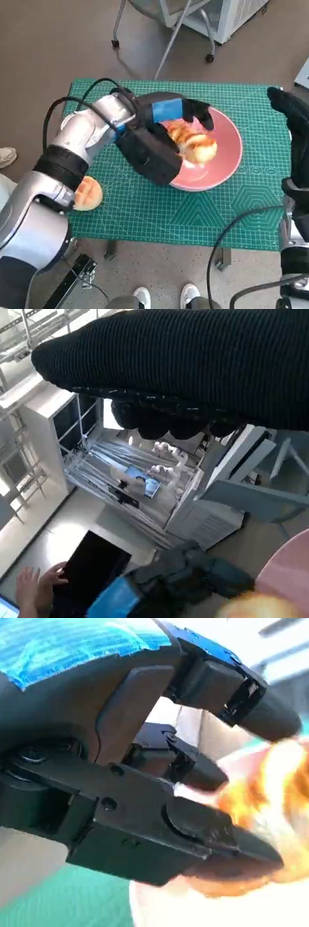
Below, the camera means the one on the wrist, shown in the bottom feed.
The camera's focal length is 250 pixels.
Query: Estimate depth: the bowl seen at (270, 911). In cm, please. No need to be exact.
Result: 20 centimetres
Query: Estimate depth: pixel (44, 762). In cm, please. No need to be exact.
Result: 6 centimetres
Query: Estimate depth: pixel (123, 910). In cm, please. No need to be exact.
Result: 27 centimetres
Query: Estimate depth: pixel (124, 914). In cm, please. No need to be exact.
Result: 27 centimetres
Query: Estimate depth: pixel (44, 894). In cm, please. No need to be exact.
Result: 36 centimetres
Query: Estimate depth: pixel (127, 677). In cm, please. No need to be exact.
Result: 6 centimetres
